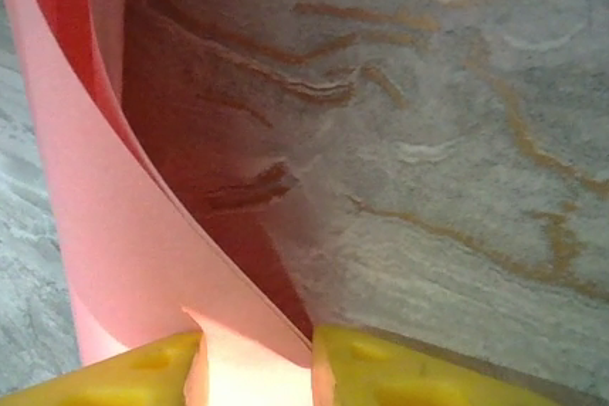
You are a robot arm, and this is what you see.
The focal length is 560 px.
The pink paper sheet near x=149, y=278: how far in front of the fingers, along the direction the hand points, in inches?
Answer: 0.9 in
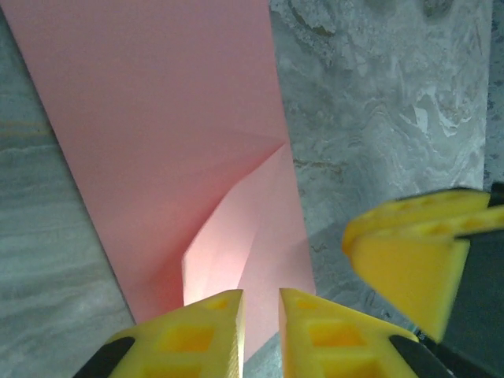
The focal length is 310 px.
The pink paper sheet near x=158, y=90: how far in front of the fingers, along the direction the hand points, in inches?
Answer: 1.8 in
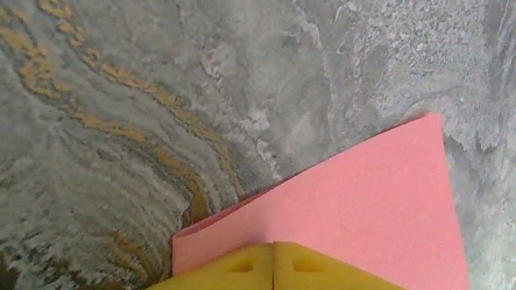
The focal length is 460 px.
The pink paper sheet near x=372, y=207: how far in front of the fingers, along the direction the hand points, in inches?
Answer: 1.3 in
